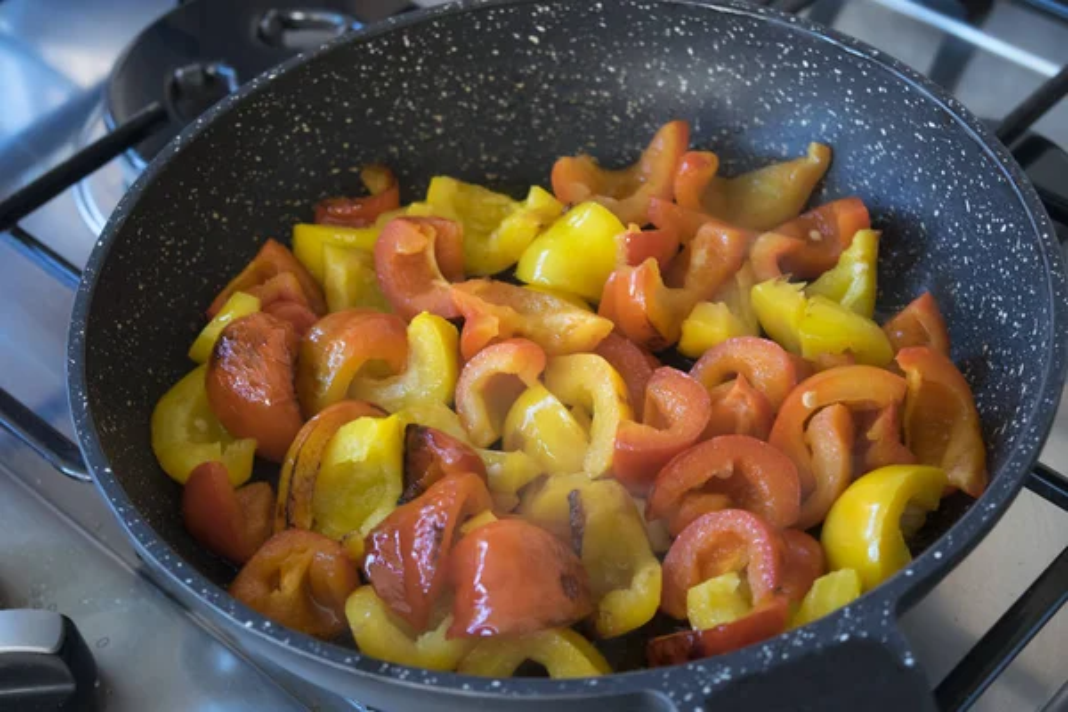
[request] If you measured the sliced bell pepper at (524, 319) with a tape, what would you get along its longest side? Reply in plain English.
[reply] I'd say 1.7 inches.
[request] How far from the yellow pepper strip at (602, 545) is the orange pepper strip at (942, 419)? Reply in plain English.
[reply] My estimate is 3.9 inches.
[request] Ignore everything else; how wide is the orange pepper strip at (942, 419)? Reply in plain English.
[reply] Around 0.8 inches across.
[request] From where this photo was taken, how far away is the sliced bell pepper at (524, 319)? Reply in plain English.
[reply] It's 20.3 inches away.
